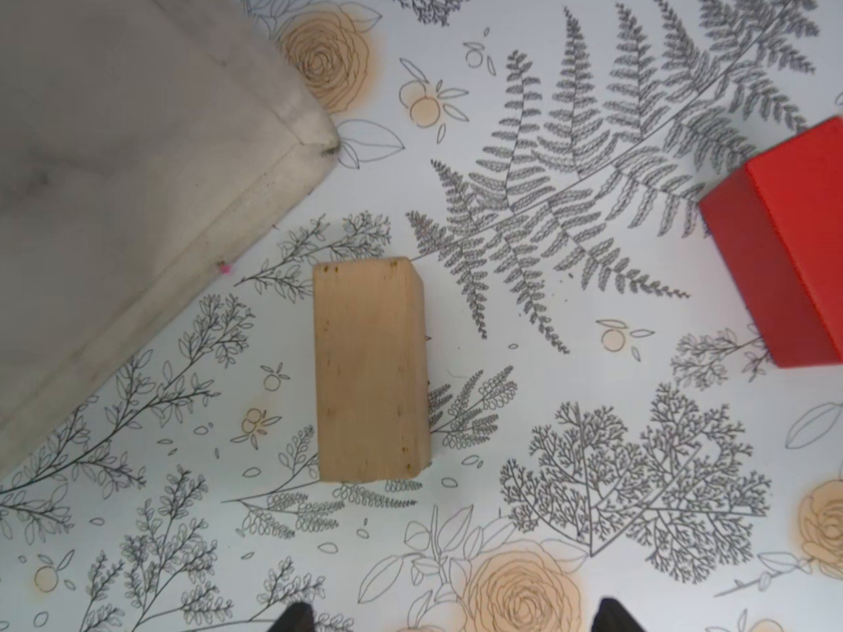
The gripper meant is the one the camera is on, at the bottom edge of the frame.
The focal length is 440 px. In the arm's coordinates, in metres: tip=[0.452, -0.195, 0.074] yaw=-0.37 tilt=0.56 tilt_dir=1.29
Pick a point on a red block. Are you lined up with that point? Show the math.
Red block: at (800, 220)
Spot straight below the gripper: (456, 542)
Gap right in the image ≈ 0.096 m
Gap up in the image ≈ 0.090 m
Image right, in the arm's axes = (cos(yaw), sin(yaw)) = (cos(-0.37), sin(-0.37)) = (0.932, -0.362)
Image up, in the arm's axes = (-sin(yaw), cos(yaw)) = (0.362, 0.932)
Move = gap right × image right + gap up × image up = 0.096 × (0.932, -0.362) + 0.090 × (0.362, 0.932) = (0.122, 0.049) m
New position = tip + move = (0.452, -0.195) + (0.122, 0.049) = (0.574, -0.146) m
Length of the move = √(0.122² + 0.049²) = 0.131 m
Lined up (within 0.02 m)? 0.131 ≥ 0.02, so no
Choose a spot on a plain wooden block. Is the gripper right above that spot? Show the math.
Plain wooden block: at (368, 294)
Spot straight below the gripper: (456, 542)
Gap right in the image ≈ -0.023 m
Gap up in the image ≈ 0.074 m
Image right, in the arm's axes = (cos(yaw), sin(yaw)) = (cos(-0.37), sin(-0.37)) = (0.932, -0.362)
Image up, in the arm's axes = (-sin(yaw), cos(yaw)) = (0.362, 0.932)
Move = gap right × image right + gap up × image up = -0.023 × (0.932, -0.362) + 0.074 × (0.362, 0.932) = (0.005, 0.077) m
New position = tip + move = (0.452, -0.195) + (0.005, 0.077) = (0.457, -0.118) m
Length of the move = √(0.005² + 0.077²) = 0.077 m
Lined up (within 0.02 m)? 0.077 ≥ 0.02, so no
